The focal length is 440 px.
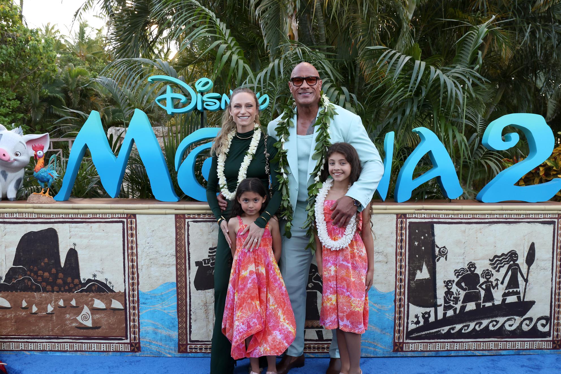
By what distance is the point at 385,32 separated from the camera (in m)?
7.41

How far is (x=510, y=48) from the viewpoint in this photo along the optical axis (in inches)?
308

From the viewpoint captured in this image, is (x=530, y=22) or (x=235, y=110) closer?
(x=235, y=110)

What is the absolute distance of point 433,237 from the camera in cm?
342

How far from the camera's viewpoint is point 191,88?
11.7 feet

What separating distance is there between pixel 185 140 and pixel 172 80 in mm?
532

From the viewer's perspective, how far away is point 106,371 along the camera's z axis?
316cm

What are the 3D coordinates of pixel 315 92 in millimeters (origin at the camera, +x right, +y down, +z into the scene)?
(232, -617, 2913)

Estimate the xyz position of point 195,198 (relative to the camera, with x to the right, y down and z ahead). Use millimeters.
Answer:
(-679, 94, 3515)

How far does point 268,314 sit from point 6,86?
13.1 meters

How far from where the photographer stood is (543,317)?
3.49 meters

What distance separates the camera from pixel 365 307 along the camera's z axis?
281 centimetres

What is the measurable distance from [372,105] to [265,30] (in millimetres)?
2052

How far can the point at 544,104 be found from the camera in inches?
419

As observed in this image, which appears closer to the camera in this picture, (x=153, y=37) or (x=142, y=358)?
(x=142, y=358)

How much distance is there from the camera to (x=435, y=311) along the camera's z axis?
136 inches

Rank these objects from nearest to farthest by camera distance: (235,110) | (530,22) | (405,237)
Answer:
1. (235,110)
2. (405,237)
3. (530,22)

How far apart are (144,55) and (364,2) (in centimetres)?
543

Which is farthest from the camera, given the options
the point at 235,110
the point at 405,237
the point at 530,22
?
the point at 530,22

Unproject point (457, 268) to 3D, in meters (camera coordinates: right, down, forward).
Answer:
(1.37, 0.63, 3.44)

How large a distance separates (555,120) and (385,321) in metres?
9.86

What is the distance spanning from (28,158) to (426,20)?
7.02m

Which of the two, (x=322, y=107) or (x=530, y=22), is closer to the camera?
(x=322, y=107)
